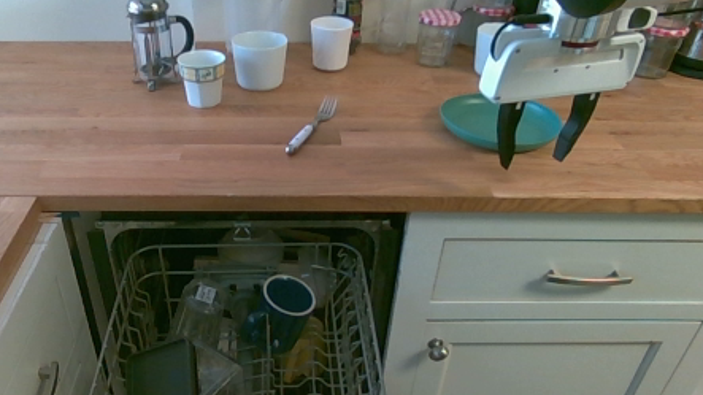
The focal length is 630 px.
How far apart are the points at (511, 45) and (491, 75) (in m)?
0.04
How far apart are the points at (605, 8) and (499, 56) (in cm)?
15.2
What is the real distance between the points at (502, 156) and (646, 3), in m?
0.25
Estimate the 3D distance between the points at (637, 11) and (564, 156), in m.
0.19
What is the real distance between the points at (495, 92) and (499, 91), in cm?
0.4
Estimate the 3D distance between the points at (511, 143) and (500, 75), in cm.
10.5
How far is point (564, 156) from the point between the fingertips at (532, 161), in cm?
4.2
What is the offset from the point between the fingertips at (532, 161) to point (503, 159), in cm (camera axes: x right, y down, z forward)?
-4.5, 0.1, -2.1
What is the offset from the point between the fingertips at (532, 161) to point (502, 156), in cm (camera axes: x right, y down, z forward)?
-4.7, -0.3, -1.9
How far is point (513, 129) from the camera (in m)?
0.77
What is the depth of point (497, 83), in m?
0.72
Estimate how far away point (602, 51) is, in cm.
73.3
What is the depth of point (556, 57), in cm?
72.1
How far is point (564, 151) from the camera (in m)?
0.82
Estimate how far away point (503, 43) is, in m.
0.70
